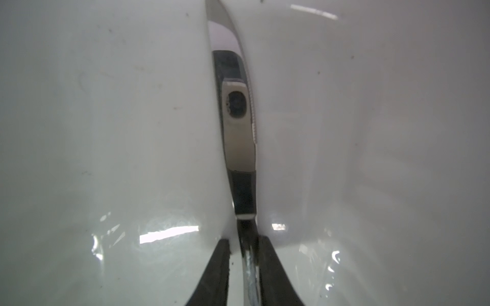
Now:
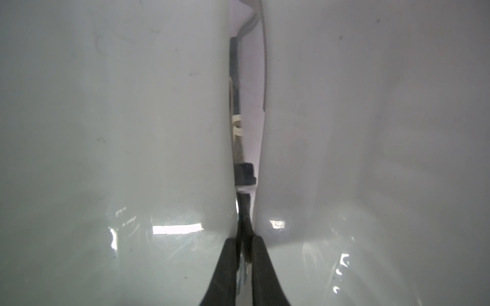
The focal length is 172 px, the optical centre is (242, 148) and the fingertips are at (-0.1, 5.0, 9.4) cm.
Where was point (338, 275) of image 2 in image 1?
[330, 273]
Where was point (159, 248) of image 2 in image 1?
[146, 257]
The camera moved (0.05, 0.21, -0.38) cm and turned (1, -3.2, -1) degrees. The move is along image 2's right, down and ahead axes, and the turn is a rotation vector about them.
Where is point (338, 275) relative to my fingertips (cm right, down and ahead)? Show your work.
In image 1: (330, 273)
Lens distortion: small
Corrected for the turn = (330, 273) rotated by (-1, 3.2, 1) degrees = (341, 283)
Parallax in y = 283 − 275 = 8 px, too small to triangulate
Depth by eye ≈ 10.4 cm
Right of the camera ≈ 5.9 cm
Down from the camera ≈ 7.2 cm
From the fingertips = (right, down, depth) − fingertips = (5.9, 7.2, 10.4) − (-0.1, 5.0, 9.4) = (6.0, 2.2, 1.0) cm
Between the fingers? no
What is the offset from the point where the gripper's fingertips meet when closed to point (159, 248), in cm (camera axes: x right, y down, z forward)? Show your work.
In image 1: (146, 257)
Lens distortion: small
Corrected for the turn = (146, 257) rotated by (-1, 3.2, 1) degrees = (155, 256)
Parallax in y = 256 − 248 = 8 px, too small to triangulate
Depth by eye ≈ 9.6 cm
Right of the camera ≈ -4.6 cm
Down from the camera ≈ 5.2 cm
From the fingertips = (right, down, depth) − fingertips = (-4.6, 5.2, 9.6) − (-0.1, 5.0, 9.4) = (-4.5, 0.2, 0.2) cm
Between the fingers? maybe
